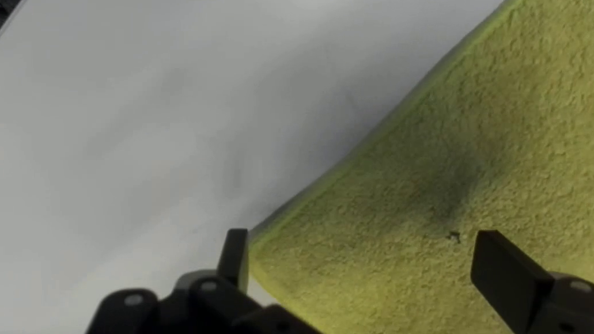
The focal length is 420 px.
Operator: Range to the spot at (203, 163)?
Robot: 18.7 cm
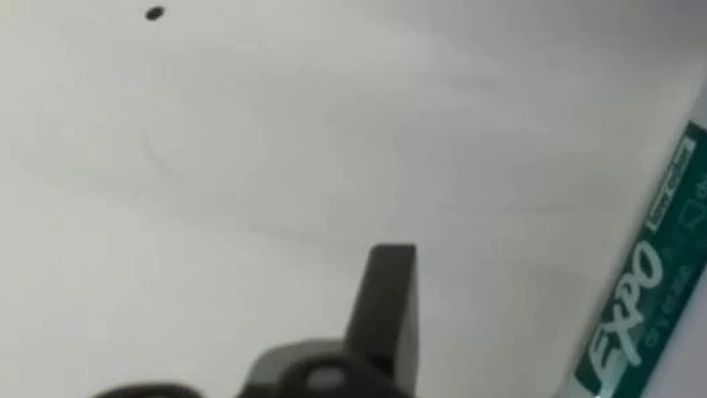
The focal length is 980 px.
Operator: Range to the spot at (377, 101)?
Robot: 22.1 cm
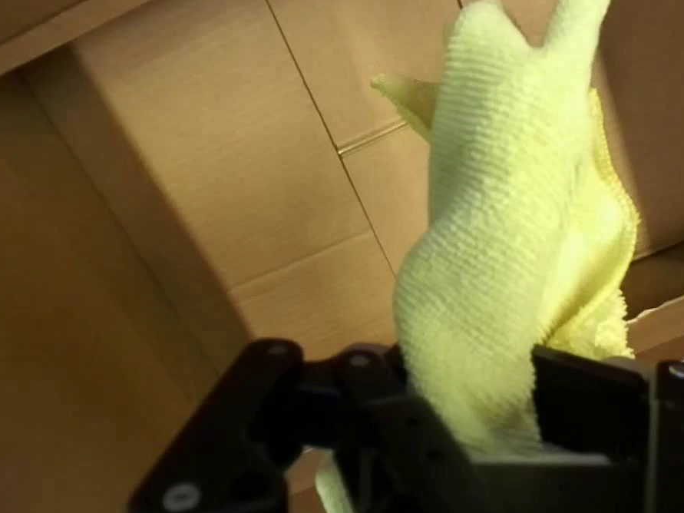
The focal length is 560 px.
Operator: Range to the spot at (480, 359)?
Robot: 12.3 cm
